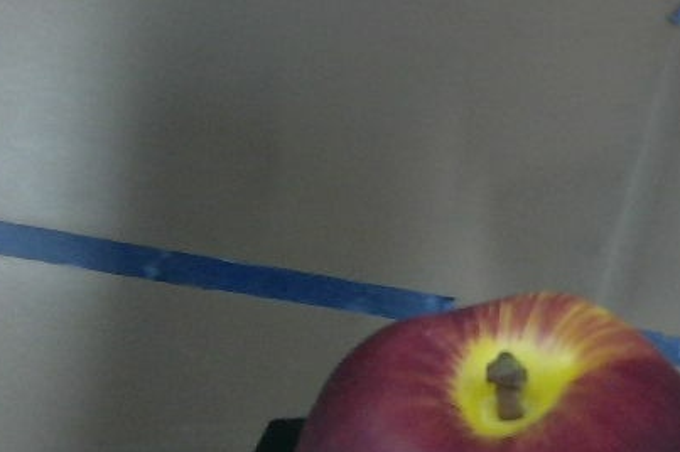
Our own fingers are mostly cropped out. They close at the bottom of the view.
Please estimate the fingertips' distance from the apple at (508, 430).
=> 1.0 in
